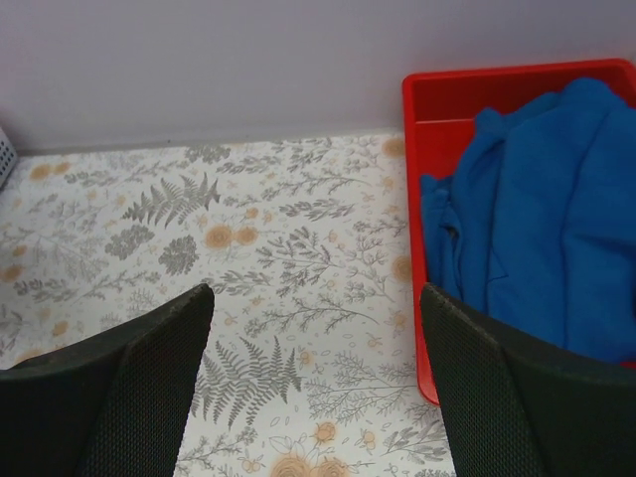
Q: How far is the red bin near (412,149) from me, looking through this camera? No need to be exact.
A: 48 centimeters
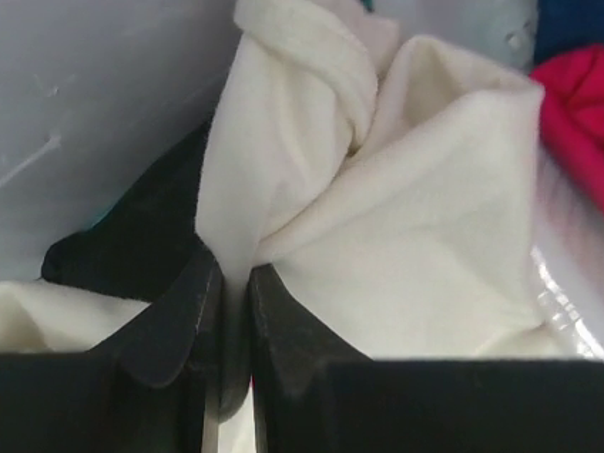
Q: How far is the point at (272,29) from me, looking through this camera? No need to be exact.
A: 14 centimeters
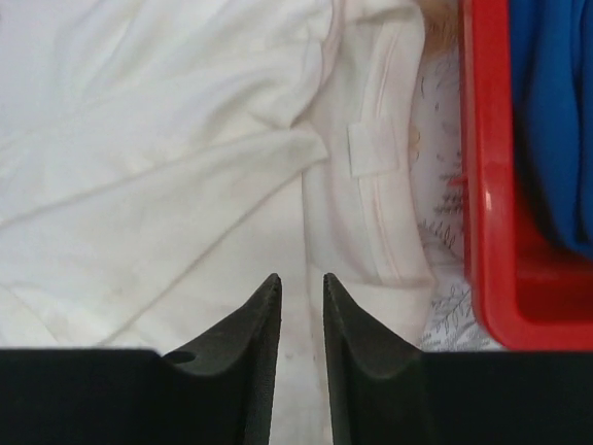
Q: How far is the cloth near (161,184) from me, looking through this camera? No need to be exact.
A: 25 centimeters
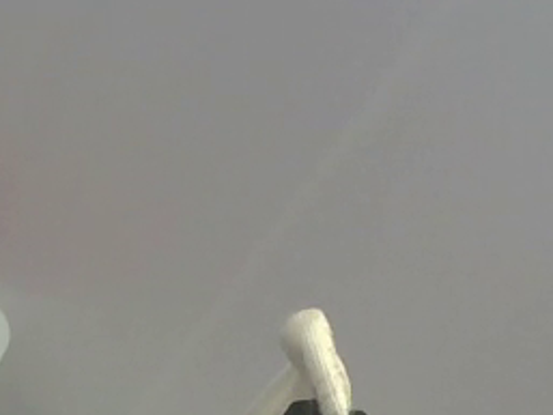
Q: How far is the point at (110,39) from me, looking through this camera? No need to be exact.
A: 55 centimeters
